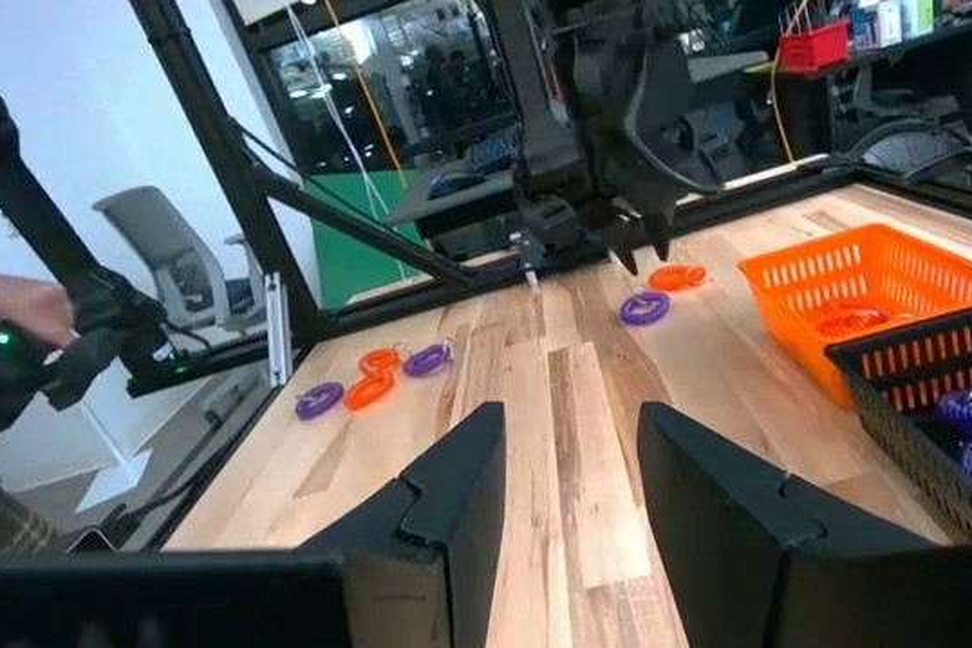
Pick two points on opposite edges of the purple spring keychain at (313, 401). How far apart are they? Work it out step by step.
Actual size ~ 4.8 cm
Opposite edges: (297, 410), (342, 388)
Size in pixels = sqrt((342 - 297)**2 + (410 - 388)**2) = 50 px
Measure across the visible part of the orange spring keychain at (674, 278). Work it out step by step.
Actual size ~ 5.8 cm
Opposite edges: (649, 278), (705, 278)
Size in pixels = 705 - 649 = 56 px
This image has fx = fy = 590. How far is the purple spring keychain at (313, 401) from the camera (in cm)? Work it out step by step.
Depth = focal length * actual size / size in pixels = 590 * 4.8 / 50 = 56.6 cm
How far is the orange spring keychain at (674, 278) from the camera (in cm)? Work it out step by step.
Depth = focal length * actual size / size in pixels = 590 * 5.8 / 56 = 61.1 cm
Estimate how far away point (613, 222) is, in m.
0.50
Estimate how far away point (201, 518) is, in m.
0.46
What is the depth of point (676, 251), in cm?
68.5
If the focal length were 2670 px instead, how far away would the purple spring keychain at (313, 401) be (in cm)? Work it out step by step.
Depth = focal length * actual size / size in pixels = 2670 * 4.8 / 50 = 256.3 cm
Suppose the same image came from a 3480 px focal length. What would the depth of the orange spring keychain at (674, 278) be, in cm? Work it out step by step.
Depth = focal length * actual size / size in pixels = 3480 * 5.8 / 56 = 360.4 cm
